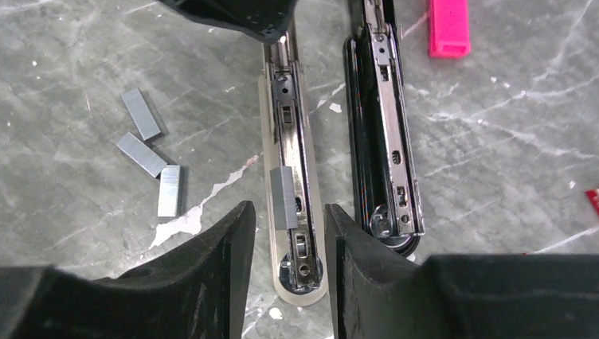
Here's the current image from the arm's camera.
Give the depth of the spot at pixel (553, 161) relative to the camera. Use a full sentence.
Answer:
From the lens, the spot at pixel (553, 161) is about 245 millimeters away.
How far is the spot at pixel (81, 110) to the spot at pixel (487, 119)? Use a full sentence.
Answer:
Taking depth into account, the spot at pixel (81, 110) and the spot at pixel (487, 119) are 283 millimeters apart.
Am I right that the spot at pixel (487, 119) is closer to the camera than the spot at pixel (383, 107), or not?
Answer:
no
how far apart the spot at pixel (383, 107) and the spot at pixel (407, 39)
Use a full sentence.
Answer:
The direct distance between the spot at pixel (383, 107) and the spot at pixel (407, 39) works out to 77 millimeters.
